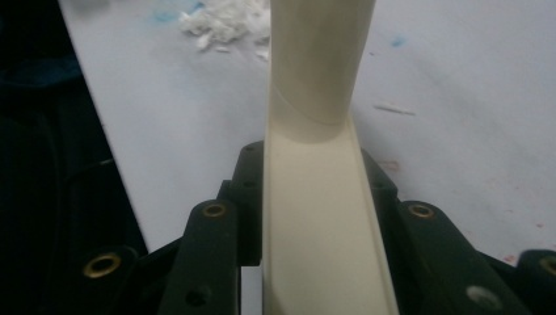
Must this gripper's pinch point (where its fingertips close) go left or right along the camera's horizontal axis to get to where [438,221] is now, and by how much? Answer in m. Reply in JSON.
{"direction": "right", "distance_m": 0.030}

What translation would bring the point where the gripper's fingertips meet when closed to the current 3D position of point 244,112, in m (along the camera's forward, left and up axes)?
(0.095, 0.033, 0.039)

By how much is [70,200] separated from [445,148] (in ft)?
0.923

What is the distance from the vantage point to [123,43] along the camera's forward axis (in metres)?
0.263

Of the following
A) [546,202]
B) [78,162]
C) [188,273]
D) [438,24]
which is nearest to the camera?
[188,273]

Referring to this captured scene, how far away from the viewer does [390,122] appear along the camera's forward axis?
188mm

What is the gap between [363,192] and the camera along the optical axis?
3.12 inches

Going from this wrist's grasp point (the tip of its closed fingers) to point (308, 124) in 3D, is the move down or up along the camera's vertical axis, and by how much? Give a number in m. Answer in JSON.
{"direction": "up", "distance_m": 0.017}

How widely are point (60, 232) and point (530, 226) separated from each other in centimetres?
30.9

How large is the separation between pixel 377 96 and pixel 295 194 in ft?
0.478

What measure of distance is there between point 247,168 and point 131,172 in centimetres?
14.1

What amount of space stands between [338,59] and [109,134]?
20.0 centimetres

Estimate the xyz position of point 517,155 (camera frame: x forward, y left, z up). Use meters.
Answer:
(0.167, -0.142, 0.001)

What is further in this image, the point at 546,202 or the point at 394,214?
the point at 546,202

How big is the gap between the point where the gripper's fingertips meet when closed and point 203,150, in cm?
10.5

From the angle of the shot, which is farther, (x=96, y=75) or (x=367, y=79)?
(x=96, y=75)

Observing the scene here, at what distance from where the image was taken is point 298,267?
0.217 ft

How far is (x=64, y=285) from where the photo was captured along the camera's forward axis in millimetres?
54

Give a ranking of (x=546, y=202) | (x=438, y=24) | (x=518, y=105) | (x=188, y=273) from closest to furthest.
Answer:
1. (x=188, y=273)
2. (x=546, y=202)
3. (x=518, y=105)
4. (x=438, y=24)

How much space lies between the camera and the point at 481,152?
0.561ft

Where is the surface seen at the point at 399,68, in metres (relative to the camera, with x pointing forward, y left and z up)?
(0.207, -0.089, 0.064)

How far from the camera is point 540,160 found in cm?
16.4

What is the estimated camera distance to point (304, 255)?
0.223 ft

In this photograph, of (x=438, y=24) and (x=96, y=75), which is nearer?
(x=438, y=24)

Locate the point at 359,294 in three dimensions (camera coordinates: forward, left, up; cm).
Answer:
(6.2, -1.8, -3.0)

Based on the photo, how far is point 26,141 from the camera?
24.6 cm

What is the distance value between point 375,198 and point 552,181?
148mm
